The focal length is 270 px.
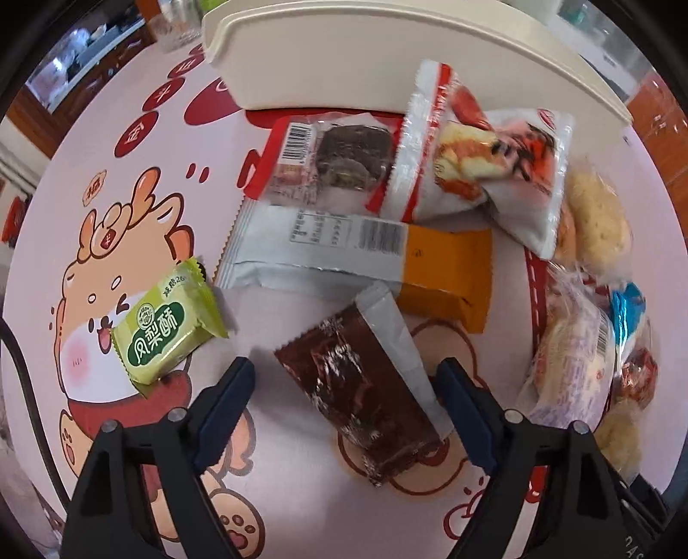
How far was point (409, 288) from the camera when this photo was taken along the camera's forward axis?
0.107m

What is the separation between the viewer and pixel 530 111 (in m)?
0.092

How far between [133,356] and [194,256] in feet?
0.215

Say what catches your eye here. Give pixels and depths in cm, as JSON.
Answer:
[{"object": "brown snack packet", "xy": [365, 391], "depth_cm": 9.5}]

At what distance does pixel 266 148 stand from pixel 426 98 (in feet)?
0.330

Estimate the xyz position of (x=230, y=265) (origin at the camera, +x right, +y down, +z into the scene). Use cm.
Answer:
(-5.2, -1.2, 11.5)

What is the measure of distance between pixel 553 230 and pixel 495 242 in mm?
38

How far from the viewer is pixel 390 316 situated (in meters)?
0.104

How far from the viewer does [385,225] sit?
113 mm

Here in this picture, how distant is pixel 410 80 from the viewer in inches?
4.65

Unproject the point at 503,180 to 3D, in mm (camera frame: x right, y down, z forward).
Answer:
(69, -47, 90)

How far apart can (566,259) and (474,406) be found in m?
0.116

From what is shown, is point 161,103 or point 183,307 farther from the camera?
point 161,103

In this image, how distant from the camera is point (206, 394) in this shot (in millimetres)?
78

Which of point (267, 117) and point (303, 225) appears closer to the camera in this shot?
point (303, 225)

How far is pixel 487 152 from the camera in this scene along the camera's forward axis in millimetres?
84

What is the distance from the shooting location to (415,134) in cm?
10.8

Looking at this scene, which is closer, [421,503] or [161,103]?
[421,503]
